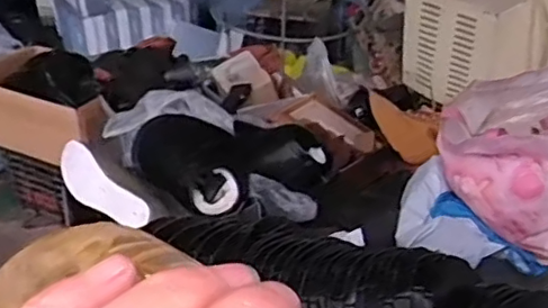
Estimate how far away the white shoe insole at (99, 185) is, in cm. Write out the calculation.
Opposite edges: (63, 148), (146, 225)
Physical span ≈ 19.5 cm
Span in pixels = √((146 - 63)² + (225 - 148)²) = 113 px
Focal length ≈ 650 px
Depth = focal length · physical span / span in pixels = 650 · 19.5 / 113 = 112.2 cm
